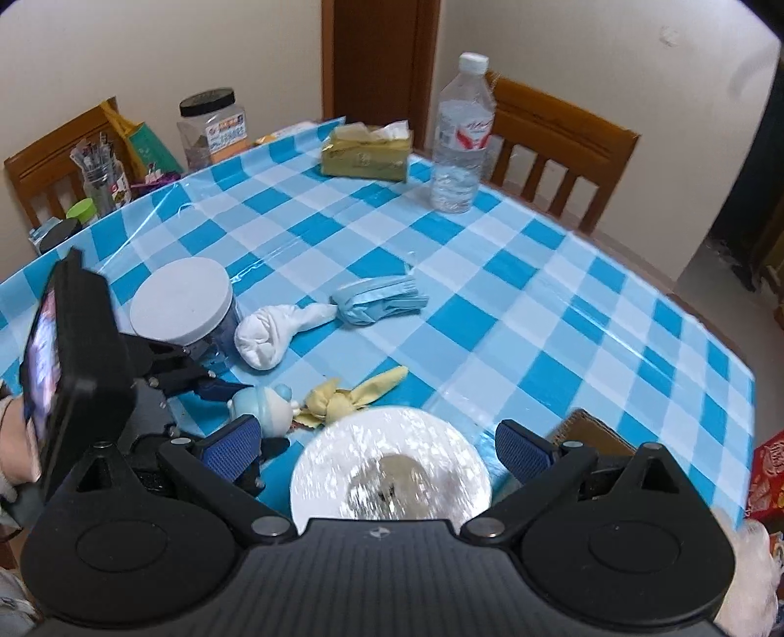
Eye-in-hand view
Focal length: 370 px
In standard pixel coordinates, does the white lid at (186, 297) have a smaller x-coordinate than the blue face mask?
yes
Suppose a pointer is wrongly resting on the blue face mask instead of the white lid. To fix it, should it slide right or left in the picture?
left
